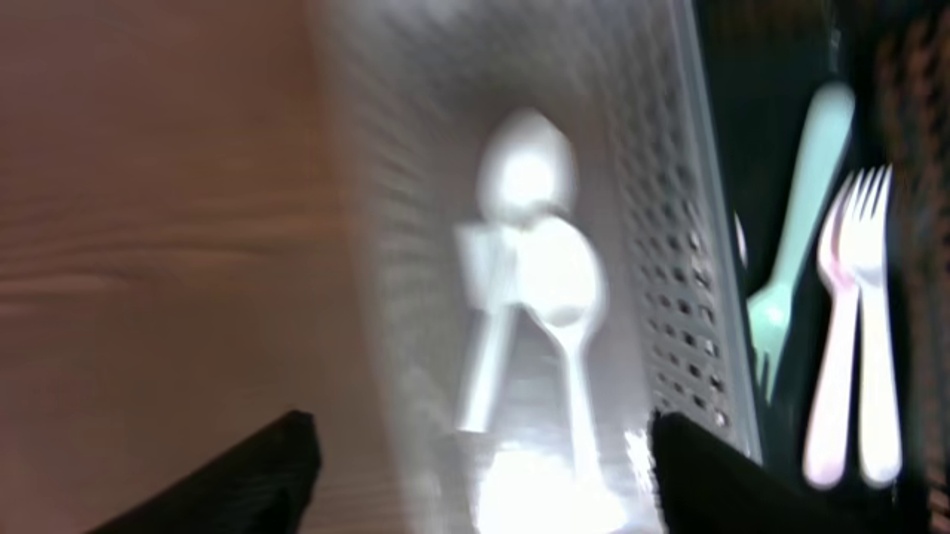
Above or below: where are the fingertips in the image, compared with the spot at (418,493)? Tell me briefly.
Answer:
In the image, the fingertips are above the spot at (418,493).
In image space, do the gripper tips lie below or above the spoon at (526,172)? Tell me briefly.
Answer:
The gripper tips appear below the spoon at (526,172) in the 2D image.
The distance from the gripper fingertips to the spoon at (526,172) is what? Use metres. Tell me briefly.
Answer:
Distance from the fingertips to the spoon at (526,172): 0.197 m.
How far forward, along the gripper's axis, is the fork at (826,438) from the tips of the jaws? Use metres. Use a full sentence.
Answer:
The gripper's remaining advance to be level with the fork at (826,438) is 0.122 m.
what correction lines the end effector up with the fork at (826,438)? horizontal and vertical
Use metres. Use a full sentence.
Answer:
To point right at the fork at (826,438), I need to shift 0.189 m right and 0.125 m down.
